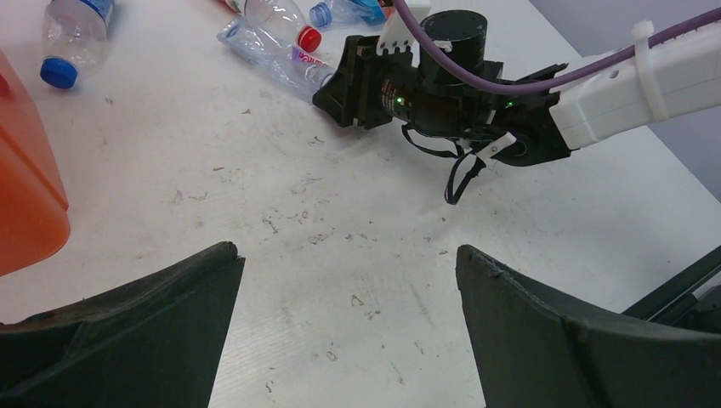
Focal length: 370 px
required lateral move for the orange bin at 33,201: left
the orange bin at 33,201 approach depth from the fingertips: 3.9in
